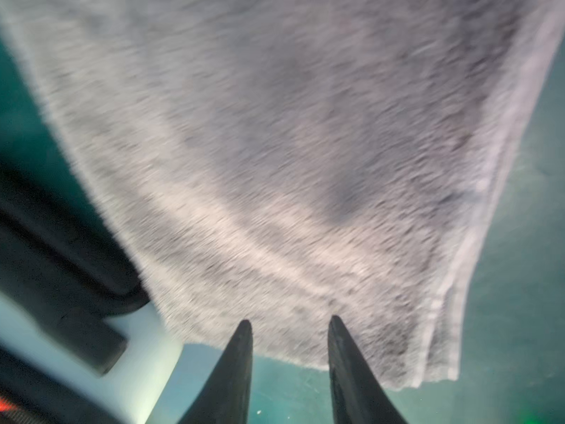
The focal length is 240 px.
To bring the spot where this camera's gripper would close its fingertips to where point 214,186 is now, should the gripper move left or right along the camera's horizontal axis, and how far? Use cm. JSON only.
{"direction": "left", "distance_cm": 3.3}

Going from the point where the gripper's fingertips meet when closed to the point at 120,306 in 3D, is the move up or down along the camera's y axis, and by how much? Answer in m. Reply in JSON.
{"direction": "down", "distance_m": 0.025}

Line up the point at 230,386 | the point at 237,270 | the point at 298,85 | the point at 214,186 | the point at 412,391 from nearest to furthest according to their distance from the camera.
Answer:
the point at 230,386 → the point at 298,85 → the point at 214,186 → the point at 237,270 → the point at 412,391

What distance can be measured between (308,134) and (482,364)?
0.658 ft

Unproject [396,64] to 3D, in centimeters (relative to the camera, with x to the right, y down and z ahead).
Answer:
(4.0, -4.8, 8.0)

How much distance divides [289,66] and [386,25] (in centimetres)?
3.5

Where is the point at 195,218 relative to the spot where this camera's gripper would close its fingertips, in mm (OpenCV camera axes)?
(-47, -43, 33)

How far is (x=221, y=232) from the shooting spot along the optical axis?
5.19 inches

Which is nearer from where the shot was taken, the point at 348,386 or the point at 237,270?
the point at 348,386

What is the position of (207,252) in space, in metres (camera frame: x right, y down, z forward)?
(-0.045, 0.022, 0.142)

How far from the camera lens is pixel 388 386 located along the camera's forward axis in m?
0.163

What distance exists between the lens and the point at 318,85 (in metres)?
0.088

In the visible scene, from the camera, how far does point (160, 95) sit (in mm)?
102

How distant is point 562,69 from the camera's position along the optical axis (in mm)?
79

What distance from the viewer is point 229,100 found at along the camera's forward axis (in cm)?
9.7

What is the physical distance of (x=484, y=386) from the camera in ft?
0.604

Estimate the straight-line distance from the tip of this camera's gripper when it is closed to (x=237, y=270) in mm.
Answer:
60

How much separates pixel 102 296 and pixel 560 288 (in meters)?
0.299

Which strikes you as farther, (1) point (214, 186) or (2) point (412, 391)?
(2) point (412, 391)

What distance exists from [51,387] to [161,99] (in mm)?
187

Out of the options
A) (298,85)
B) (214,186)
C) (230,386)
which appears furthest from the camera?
(214,186)

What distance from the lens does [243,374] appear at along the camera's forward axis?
0.077 m

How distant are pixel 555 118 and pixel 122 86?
0.581 ft

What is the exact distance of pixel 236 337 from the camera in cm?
8.2

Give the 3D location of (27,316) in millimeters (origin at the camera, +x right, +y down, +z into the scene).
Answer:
(-168, 64, 160)

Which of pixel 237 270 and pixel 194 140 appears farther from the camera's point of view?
pixel 237 270

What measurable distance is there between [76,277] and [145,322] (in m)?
0.062
